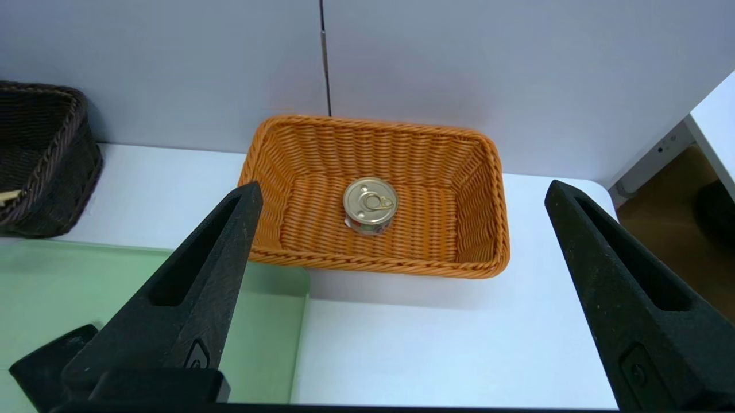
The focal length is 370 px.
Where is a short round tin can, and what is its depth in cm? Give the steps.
Position in the image: (371, 197)
Endpoints: (370, 177), (370, 234)
Apparent size = 234 − 177 = 57 px
Physical size ≈ 7.2 cm
Depth = focal length × physical size ÷ apparent size = 370 × 7.2 ÷ 57 = 46.7 cm
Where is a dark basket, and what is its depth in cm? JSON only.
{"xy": [49, 151], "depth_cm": 40.7}
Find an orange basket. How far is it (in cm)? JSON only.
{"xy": [312, 152], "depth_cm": 49.7}
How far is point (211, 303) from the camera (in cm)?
8.2
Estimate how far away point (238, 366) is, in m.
0.393
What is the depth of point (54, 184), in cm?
41.4
